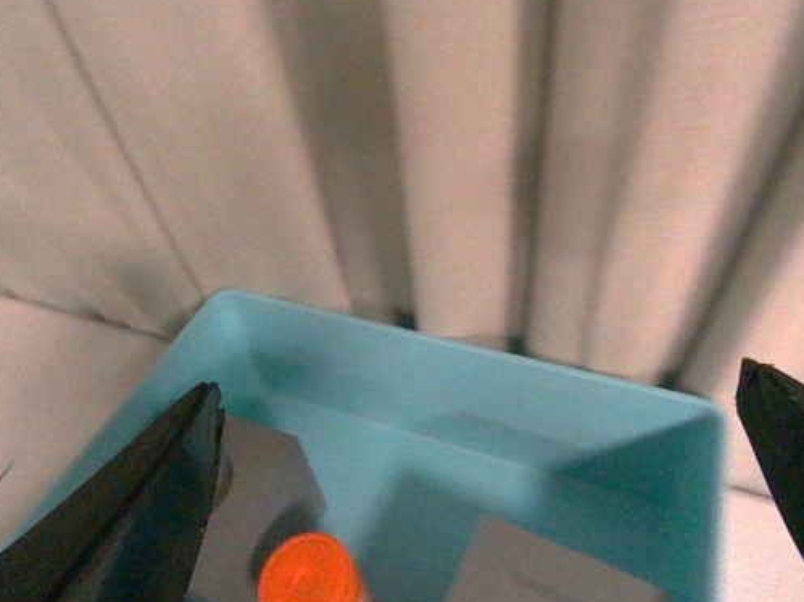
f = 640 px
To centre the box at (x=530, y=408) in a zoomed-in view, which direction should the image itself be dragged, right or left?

left

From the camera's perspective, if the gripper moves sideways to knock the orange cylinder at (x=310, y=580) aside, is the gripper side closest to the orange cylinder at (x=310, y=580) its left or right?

left

